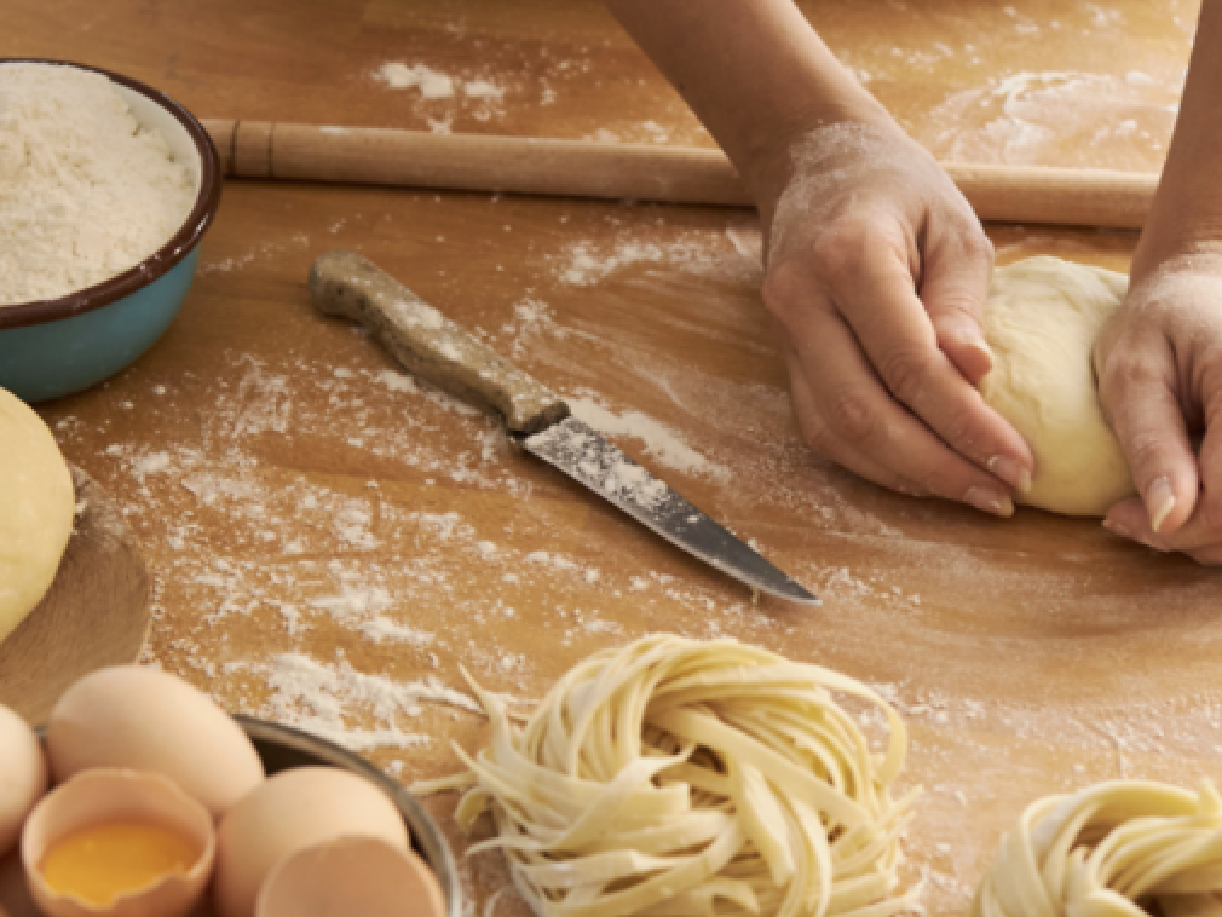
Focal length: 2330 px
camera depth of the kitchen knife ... 81.0 cm
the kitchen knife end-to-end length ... 21.2 cm
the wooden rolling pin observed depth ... 92.6 cm
